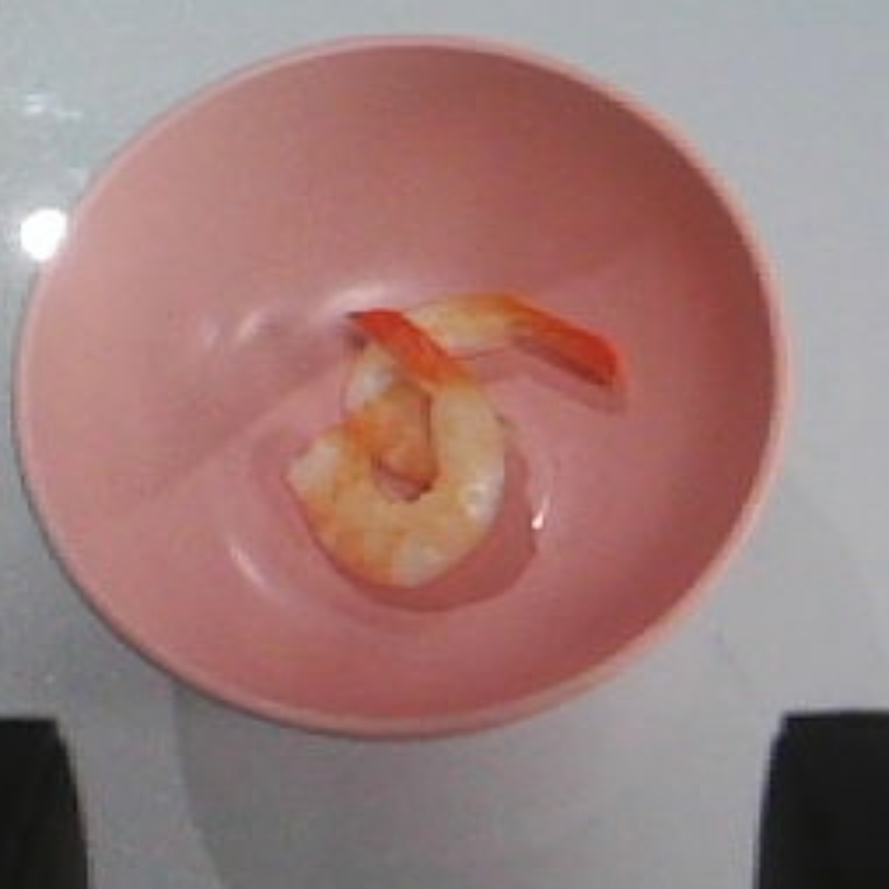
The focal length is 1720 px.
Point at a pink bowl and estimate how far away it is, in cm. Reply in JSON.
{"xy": [358, 173], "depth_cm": 34.1}
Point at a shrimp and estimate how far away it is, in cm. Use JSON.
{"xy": [386, 540], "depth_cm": 33.1}
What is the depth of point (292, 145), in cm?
33.4
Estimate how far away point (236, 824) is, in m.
0.327
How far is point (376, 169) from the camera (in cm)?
34.1
